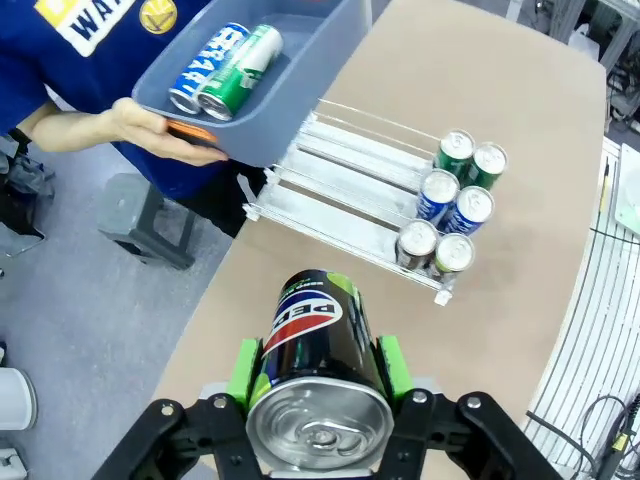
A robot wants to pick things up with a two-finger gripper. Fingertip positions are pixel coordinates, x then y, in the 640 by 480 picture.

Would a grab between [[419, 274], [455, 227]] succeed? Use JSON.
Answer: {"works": true}

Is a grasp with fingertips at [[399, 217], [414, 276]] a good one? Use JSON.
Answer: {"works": true}

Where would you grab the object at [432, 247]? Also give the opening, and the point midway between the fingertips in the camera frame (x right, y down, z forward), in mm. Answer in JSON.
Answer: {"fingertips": [[448, 230], [467, 281]], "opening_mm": 78, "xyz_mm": [192, 19, 484]}

